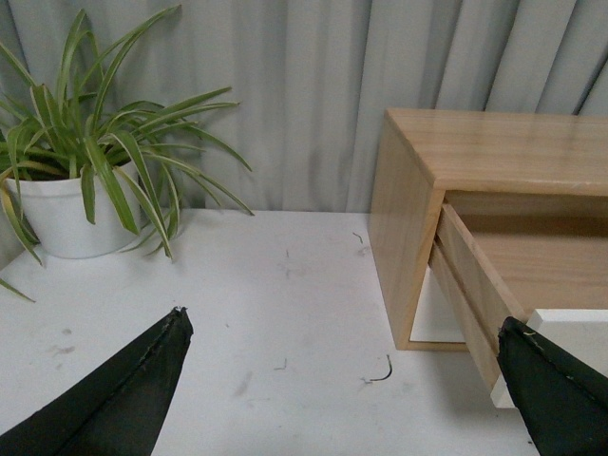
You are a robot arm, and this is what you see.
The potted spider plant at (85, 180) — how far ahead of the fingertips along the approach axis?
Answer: 30.9 cm.
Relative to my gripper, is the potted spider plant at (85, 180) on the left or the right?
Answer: Left.
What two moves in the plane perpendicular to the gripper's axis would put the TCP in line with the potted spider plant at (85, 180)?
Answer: 24.8 cm left, 8.7 cm down.
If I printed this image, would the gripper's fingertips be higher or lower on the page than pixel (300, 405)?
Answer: Higher.
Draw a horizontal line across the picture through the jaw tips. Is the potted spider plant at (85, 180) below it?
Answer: No.
